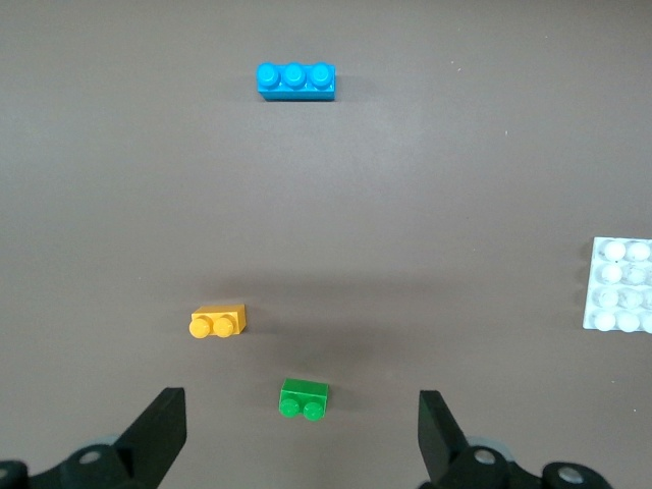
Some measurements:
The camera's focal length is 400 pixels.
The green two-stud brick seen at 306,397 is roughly 6.2 centimeters across.
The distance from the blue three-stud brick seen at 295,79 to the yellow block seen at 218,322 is 31.2 centimeters.
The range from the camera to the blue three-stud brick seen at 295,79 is 46.2 centimeters.
